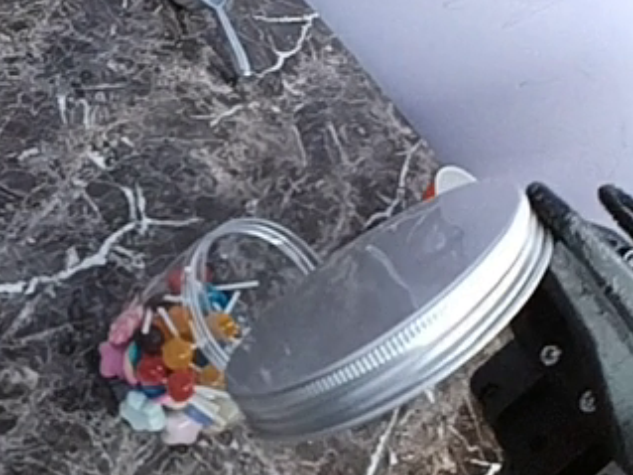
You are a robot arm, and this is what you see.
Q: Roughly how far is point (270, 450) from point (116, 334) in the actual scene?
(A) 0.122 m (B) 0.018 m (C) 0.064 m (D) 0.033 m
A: A
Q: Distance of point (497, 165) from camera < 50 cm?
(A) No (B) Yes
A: A
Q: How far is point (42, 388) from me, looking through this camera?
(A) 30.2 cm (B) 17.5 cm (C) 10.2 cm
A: A
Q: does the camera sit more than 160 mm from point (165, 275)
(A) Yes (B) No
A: A
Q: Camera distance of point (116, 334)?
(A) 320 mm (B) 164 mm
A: A
